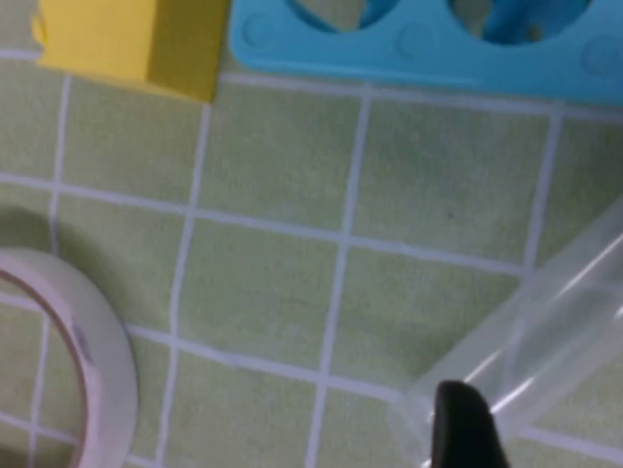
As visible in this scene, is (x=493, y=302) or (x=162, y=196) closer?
(x=493, y=302)

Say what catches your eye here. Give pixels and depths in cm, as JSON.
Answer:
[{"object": "tube", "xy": [558, 324], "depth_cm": 16.5}]

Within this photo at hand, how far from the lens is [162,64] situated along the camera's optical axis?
0.545 feet

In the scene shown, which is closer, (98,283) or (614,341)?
(614,341)

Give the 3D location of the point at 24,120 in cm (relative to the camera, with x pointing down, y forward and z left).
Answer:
(-3.7, 22.1, 9.4)

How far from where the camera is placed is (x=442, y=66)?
0.119m

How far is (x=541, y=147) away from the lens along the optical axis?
0.167 meters

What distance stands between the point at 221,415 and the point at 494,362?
8.3 centimetres

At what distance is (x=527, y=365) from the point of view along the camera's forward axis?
168mm

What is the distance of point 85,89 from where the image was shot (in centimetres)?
21.1

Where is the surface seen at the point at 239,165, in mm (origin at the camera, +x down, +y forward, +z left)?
(-20, 195, 21)

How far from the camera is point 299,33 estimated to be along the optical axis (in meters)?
0.128

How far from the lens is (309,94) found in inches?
7.34

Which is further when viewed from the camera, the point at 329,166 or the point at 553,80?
the point at 329,166

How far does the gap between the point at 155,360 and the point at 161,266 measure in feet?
0.098

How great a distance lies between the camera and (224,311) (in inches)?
7.83

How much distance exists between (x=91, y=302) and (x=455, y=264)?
0.110 m

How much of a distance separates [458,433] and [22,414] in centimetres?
18.4
